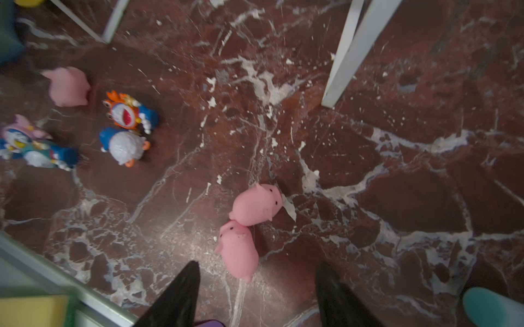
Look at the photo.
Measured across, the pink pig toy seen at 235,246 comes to 2.9 cm.
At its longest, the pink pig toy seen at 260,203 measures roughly 4.5 cm.
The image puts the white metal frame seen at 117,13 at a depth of 24.0 cm.
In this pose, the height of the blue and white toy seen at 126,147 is 2.8 cm.
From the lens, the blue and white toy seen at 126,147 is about 18.3 cm away.
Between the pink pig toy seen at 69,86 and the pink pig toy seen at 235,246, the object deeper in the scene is the pink pig toy seen at 69,86.
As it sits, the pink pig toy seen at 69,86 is 2.5 cm tall.
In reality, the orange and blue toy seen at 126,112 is 3.3 cm wide.
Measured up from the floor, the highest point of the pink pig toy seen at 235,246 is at 2.6 cm.
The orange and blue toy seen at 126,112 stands 2.9 cm high.
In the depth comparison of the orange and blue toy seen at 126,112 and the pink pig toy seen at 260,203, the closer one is the pink pig toy.
